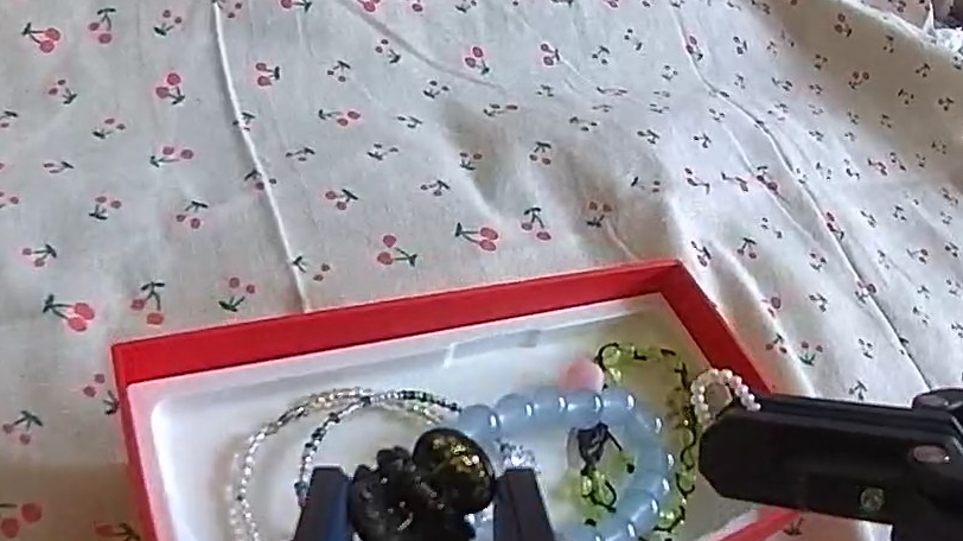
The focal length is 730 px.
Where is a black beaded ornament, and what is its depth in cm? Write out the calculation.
Pixel: (413, 507)
Edge pixels: (359, 469), (468, 516)
Size in pixels = sqrt((468 - 359)^2 + (516 - 469)^2) = 119 px
Real size: about 1.9 cm
Depth = focal length * real size / size in pixels = 730 * 1.9 / 119 = 11.7 cm
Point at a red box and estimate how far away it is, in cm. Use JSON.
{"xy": [228, 347], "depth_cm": 17.6}
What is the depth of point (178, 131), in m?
0.286
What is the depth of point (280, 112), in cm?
30.6
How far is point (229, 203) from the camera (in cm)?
26.3
